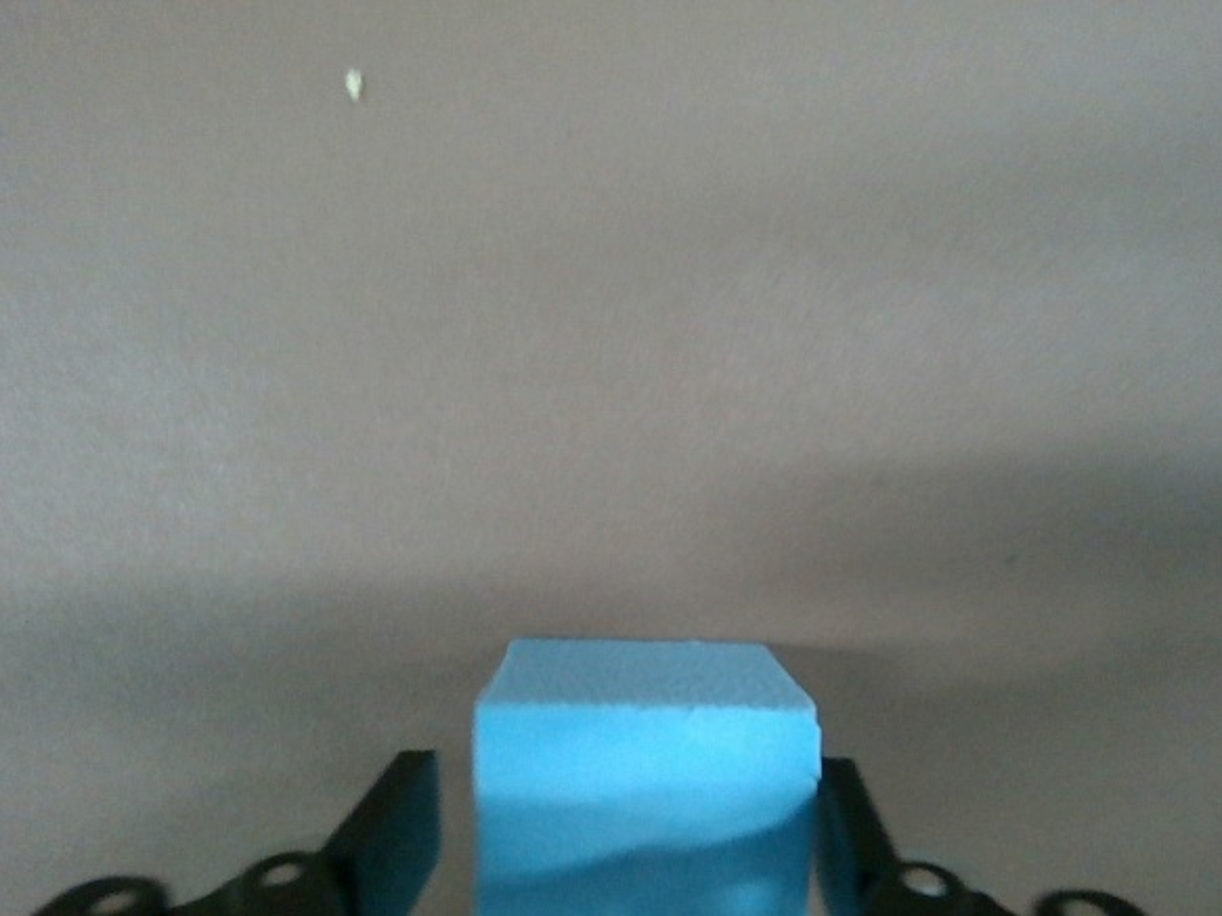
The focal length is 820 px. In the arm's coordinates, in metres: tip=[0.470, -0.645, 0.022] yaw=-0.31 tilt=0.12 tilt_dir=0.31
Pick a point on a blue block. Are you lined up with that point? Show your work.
Blue block: pixel (642, 820)
Going straight down, the gripper lands at: (626, 819)
Offset right in the image ≈ 0.002 m
Offset up in the image ≈ 0.011 m
Image right, in the arm's axes = (cos(yaw), sin(yaw)) = (cos(-0.31), sin(-0.31)) = (0.952, -0.305)
Image up, in the arm's axes = (-sin(yaw), cos(yaw)) = (0.305, 0.952)
Move = offset right * image right + offset up * image up = 0.002 * (0.952, -0.305) + 0.011 * (0.305, 0.952) = (0.005, 0.010) m
Target = tip + move = (0.470, -0.645) + (0.005, 0.010) = (0.475, -0.635) m
Length of the move = sqrt(0.005^2 + 0.010^2) = 0.011 m
Lined up (within 0.02 m)? 0.011 < 0.02, so yes
